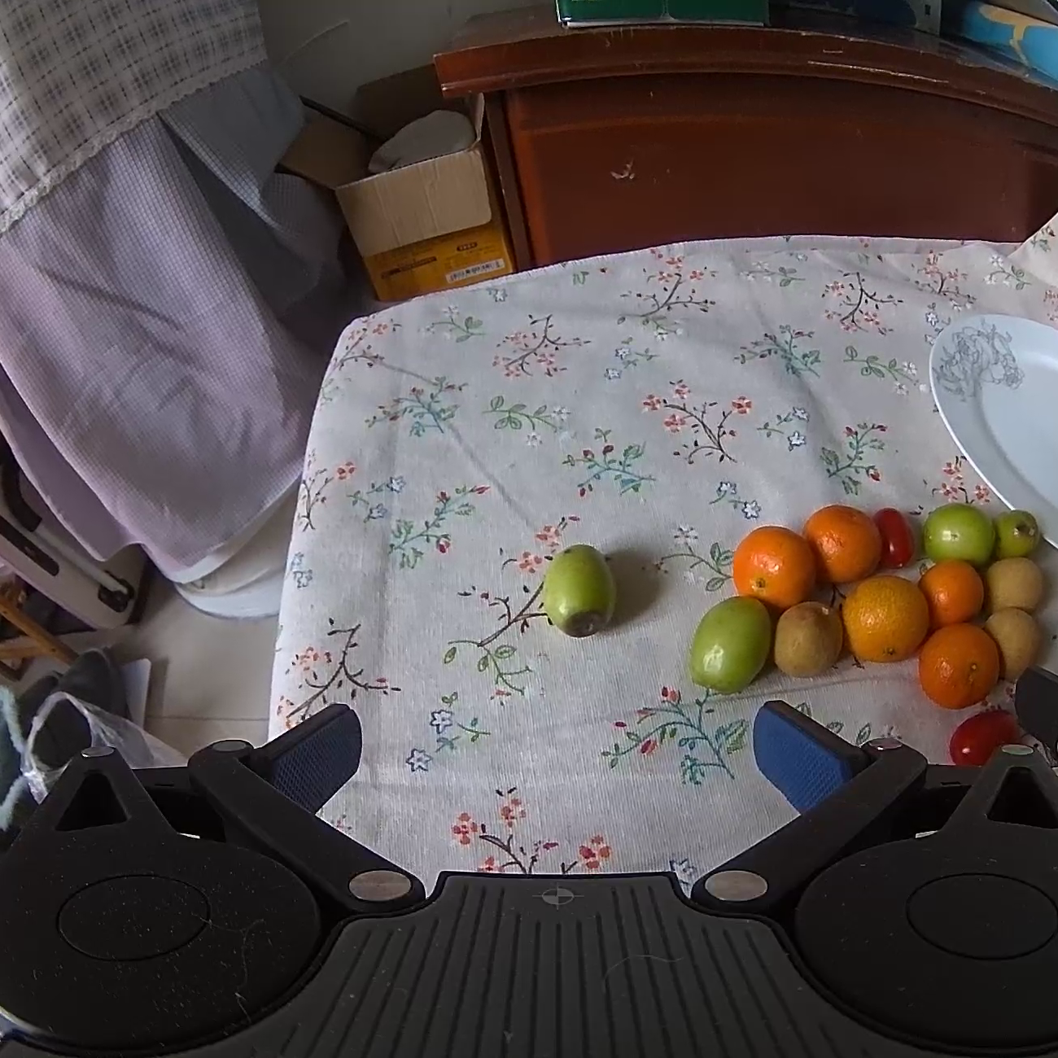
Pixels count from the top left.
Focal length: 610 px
(1) Versus the red tomato at (994, 729), is the cardboard box at (425, 225) further right or further left in the image?
Solution: Left
(2) Regarding the picture, is the cardboard box at (425, 225) down or up from the oval green fruit at (732, 637)?
Solution: Up
(3) Destination is the cardboard box at (425, 225). Moving the oval green fruit at (732, 637) there: closer to the camera or farther from the camera?
Solution: Farther
(4) Moving the red tomato at (994, 729) so it sits at the cardboard box at (425, 225): farther from the camera, or closer to the camera?
Solution: Farther
(5) Along the horizontal axis of the image, is the oval green fruit at (732, 637) left or right of the cardboard box at (425, 225)?
Solution: Right
(6) If the robot picked up the cardboard box at (425, 225) and carried it over to the red tomato at (994, 729), would it move up or down in the image?
Solution: Down
(7) Is the oval green fruit at (732, 637) too wide for a 1 centimetre grip? Reply YES or NO.
Solution: YES
